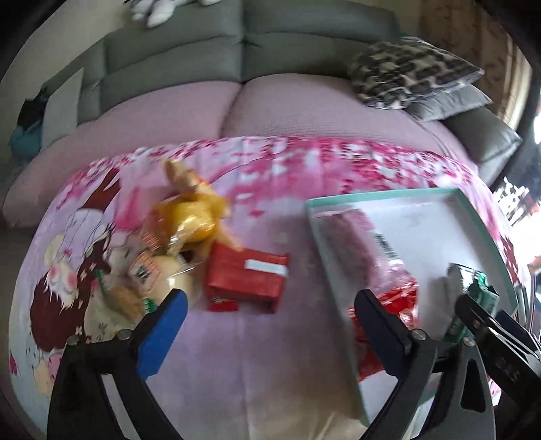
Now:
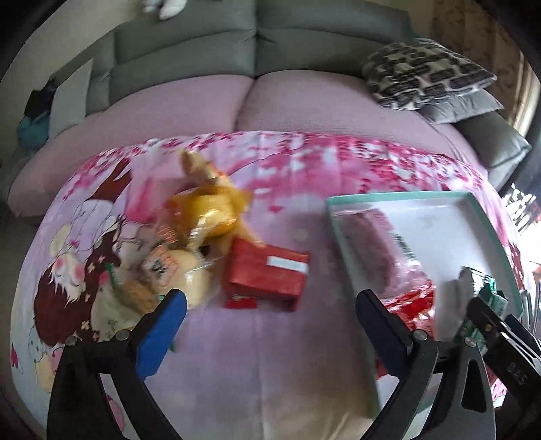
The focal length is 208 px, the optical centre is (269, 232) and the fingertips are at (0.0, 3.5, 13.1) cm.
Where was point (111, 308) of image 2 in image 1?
[101, 314]
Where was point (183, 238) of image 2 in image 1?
[165, 244]
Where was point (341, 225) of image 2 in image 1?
[321, 226]
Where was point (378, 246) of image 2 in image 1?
[357, 246]
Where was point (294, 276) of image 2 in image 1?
[272, 279]
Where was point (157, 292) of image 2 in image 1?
[142, 296]
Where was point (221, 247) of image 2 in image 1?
[202, 252]
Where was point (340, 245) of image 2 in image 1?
[319, 246]
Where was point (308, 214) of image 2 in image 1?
[290, 217]
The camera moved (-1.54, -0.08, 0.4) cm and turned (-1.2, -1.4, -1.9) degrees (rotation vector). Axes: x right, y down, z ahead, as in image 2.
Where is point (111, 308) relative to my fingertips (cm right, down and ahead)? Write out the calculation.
Same point in image 1: (101, 314)
Lens distortion: too large to triangulate
Depth ≈ 14.5 cm
Right of the camera ≈ -15.1 cm
Down from the camera ≈ 7.2 cm
Offset = (right, down, depth) - fingertips = (-15.1, 7.2, 14.5) - (0.0, 3.5, 13.1) = (-15.1, 3.7, 1.4) cm
Between the fingers? no
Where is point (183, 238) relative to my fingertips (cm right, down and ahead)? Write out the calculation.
Same point in image 1: (165, 244)
Lens distortion: too large to triangulate
Depth ≈ 16.6 cm
Right of the camera ≈ -7.3 cm
Down from the camera ≈ 0.5 cm
Offset = (right, down, depth) - fingertips = (-7.3, 0.5, 16.6) - (0.0, 3.5, 13.1) = (-7.3, -3.0, 3.5) cm
Between the fingers? no
